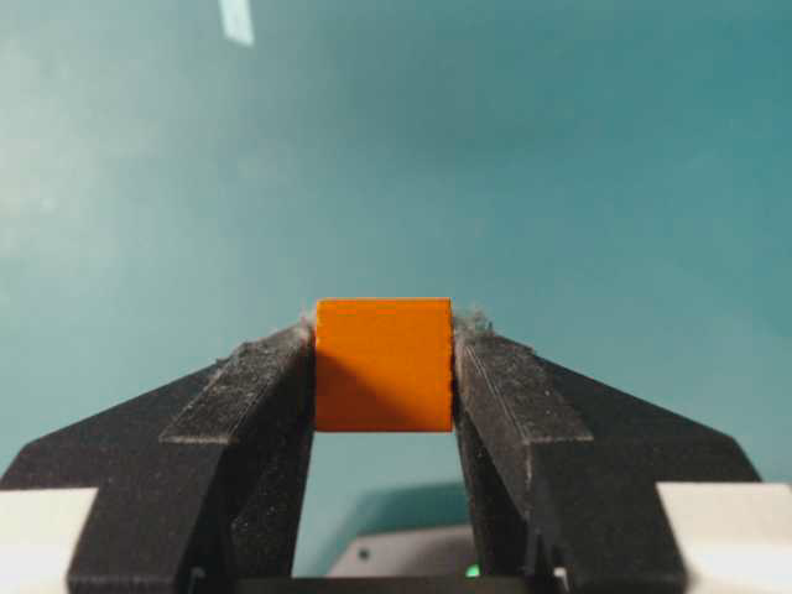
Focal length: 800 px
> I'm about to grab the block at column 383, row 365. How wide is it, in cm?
2.3 centimeters
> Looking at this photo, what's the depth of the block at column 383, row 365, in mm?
137 millimeters
